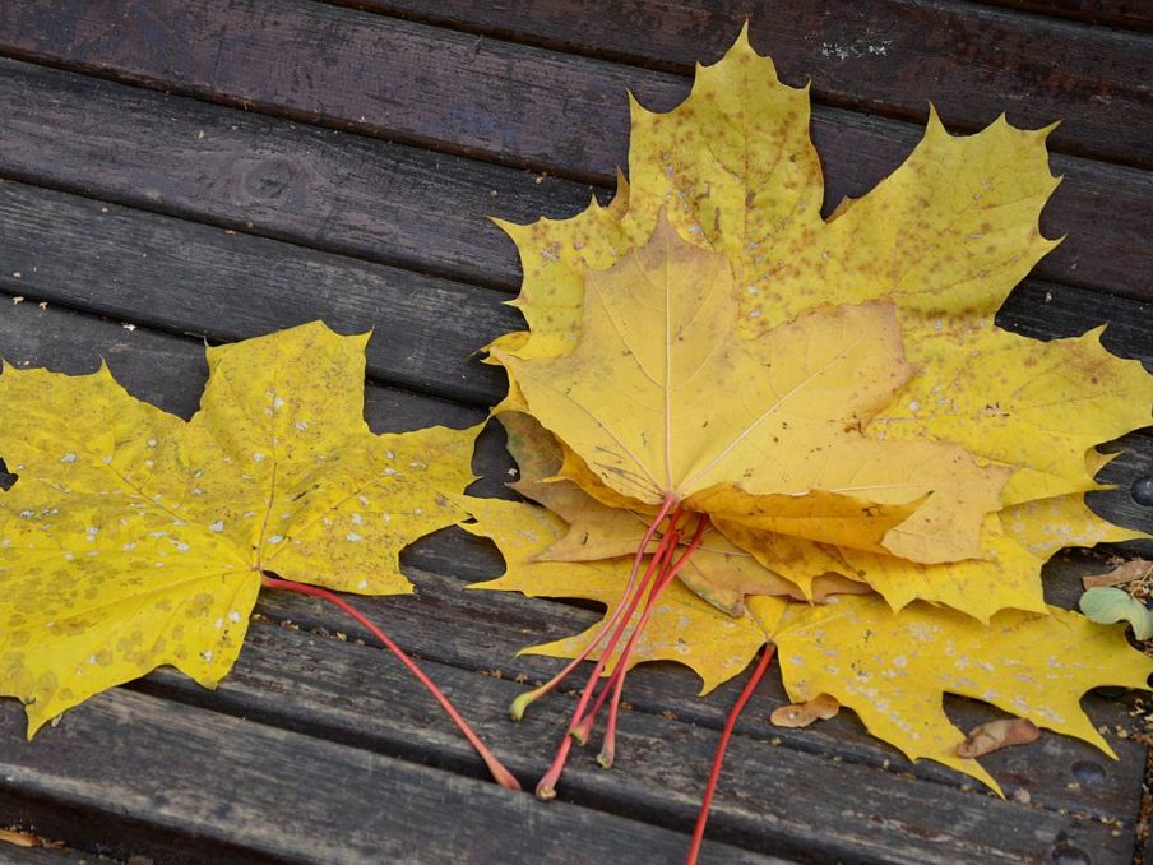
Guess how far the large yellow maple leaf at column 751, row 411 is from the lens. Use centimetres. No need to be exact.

53 cm

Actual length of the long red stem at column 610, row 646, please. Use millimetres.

87 mm

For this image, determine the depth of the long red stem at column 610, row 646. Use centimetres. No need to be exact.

52 cm

